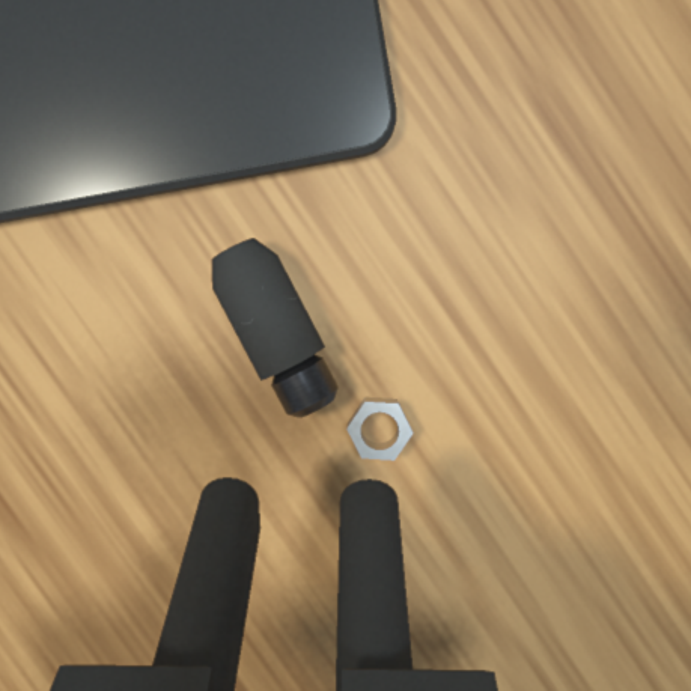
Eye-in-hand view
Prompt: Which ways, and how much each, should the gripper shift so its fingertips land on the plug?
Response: 0.4 inches to the left, 0.9 inches up and 1.7 inches forward in the hand's frame.

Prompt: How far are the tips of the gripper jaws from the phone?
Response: My estimate: 4.9 inches.

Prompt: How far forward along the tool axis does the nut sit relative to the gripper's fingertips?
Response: About 1.7 inches.

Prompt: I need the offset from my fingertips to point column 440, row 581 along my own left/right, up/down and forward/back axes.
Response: 1.5 inches to the right, 2.2 inches down and 1.3 inches forward in the gripper frame.

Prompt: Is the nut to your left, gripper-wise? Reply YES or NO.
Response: NO

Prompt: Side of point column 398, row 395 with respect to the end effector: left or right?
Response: From what I can see, right.

